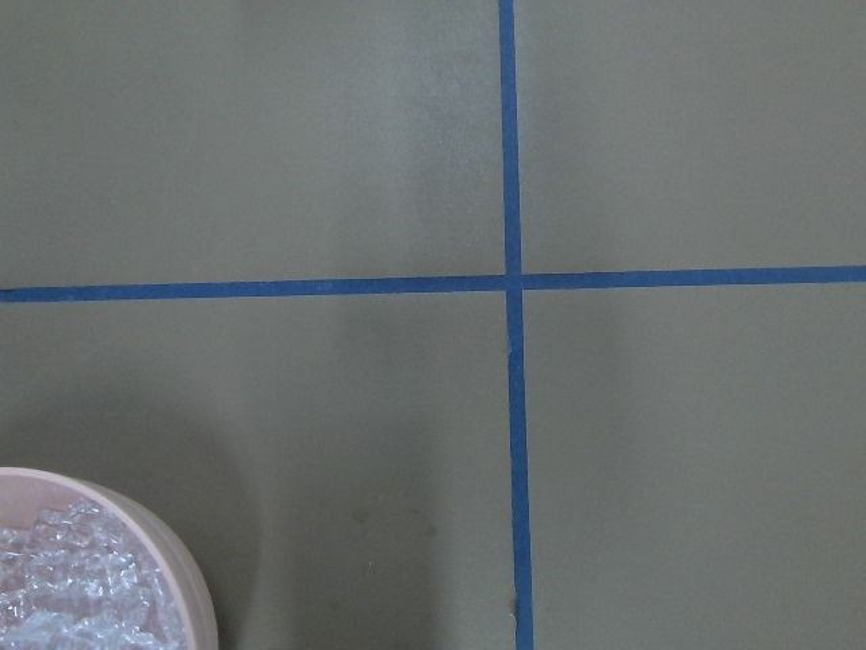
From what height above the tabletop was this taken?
38.8 cm
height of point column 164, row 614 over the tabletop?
3.8 cm
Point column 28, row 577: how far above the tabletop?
3.7 cm
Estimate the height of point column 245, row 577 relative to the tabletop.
0.0 cm
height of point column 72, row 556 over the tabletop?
3.7 cm
